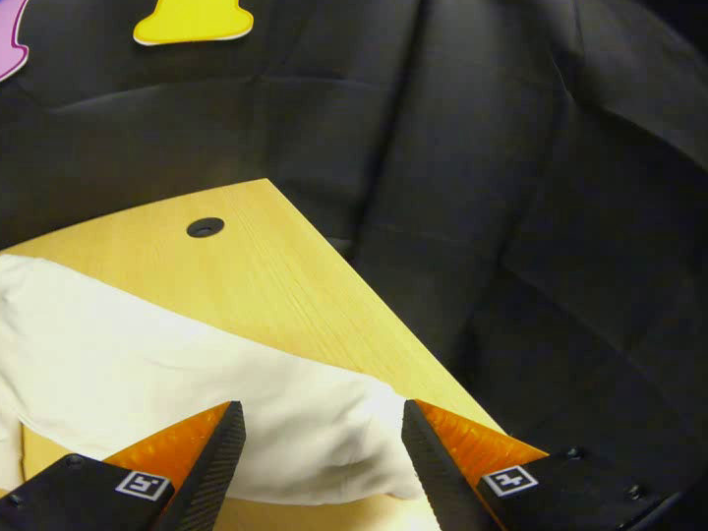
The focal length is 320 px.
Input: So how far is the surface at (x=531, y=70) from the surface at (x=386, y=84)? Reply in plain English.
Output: 0.281 m
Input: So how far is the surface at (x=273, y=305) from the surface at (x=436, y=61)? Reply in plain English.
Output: 0.542 m
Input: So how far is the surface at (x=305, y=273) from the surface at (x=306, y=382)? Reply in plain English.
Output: 0.156 m
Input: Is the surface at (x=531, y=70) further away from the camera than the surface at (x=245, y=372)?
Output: Yes
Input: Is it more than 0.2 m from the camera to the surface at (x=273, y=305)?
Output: Yes
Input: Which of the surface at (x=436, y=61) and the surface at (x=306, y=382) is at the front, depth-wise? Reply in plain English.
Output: Pretty sure it's the surface at (x=306, y=382).
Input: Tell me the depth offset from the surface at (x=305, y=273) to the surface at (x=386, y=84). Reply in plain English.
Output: My estimate is 0.153 m.
